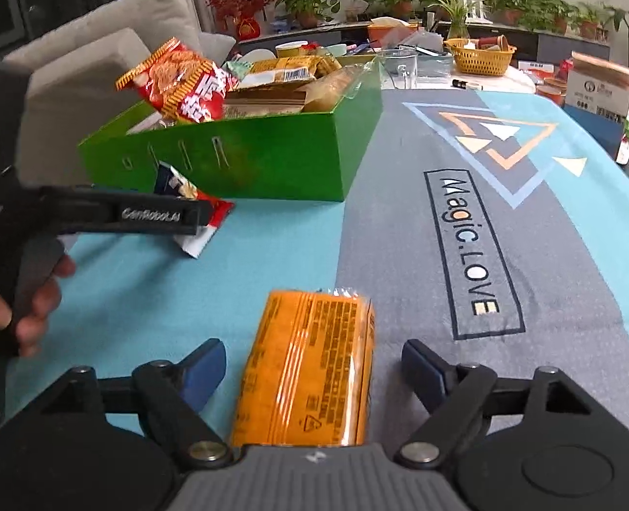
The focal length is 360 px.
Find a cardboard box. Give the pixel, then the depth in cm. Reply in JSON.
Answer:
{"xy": [602, 82], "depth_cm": 45.0}

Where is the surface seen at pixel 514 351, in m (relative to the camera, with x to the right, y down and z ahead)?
(0.091, 0.043, 0.144)

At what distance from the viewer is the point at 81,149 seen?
0.970 ft

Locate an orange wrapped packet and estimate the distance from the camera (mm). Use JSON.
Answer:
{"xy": [310, 369], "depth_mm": 112}

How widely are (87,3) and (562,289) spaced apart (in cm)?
209.6

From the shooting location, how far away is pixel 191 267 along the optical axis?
8.88 inches

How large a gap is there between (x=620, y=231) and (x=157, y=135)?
1.163 ft

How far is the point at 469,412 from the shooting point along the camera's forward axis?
0.224 ft

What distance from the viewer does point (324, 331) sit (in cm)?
12.1

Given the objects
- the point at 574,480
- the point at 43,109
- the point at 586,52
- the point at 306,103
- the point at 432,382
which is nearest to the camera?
the point at 574,480

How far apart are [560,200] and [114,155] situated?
14.69 inches

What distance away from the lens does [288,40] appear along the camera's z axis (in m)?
2.00

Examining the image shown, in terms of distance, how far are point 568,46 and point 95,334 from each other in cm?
272.7

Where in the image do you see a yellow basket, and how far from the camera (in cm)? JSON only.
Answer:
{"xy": [481, 55], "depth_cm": 74.5}

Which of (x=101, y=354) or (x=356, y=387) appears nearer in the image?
(x=356, y=387)

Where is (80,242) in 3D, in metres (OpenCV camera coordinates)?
(-0.211, -0.012, 0.278)

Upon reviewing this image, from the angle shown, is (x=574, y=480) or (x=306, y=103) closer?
(x=574, y=480)

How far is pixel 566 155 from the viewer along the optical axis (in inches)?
10.50

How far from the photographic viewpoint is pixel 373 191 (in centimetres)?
25.9

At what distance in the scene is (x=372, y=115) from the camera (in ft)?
1.08
